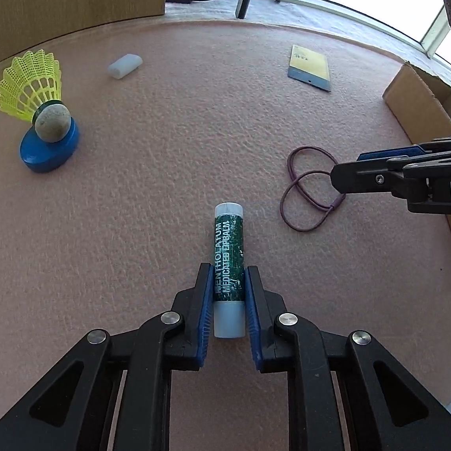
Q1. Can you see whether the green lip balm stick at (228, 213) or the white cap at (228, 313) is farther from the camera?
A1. green lip balm stick

